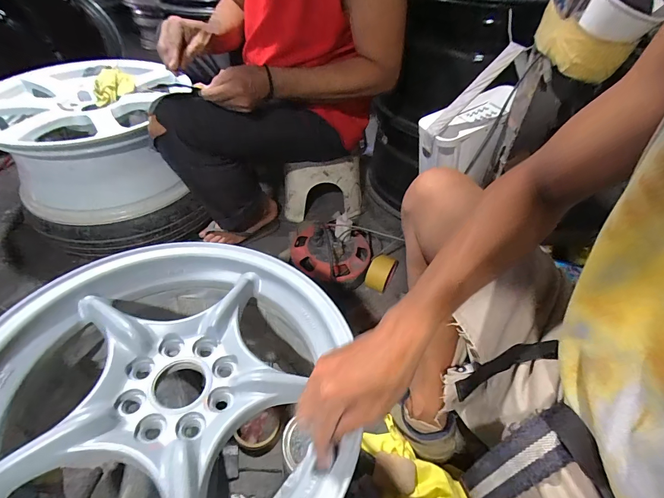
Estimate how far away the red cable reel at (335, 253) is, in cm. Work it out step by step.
Endpoints: (288, 249), (372, 249)
Actual size ≈ 21.6 cm
Size in the image = 372 − 288 = 84 px
Focal length ≈ 340 px
Depth = focal length × actual size ÷ size in the image = 340 × 21.6 ÷ 84 = 87.4 cm
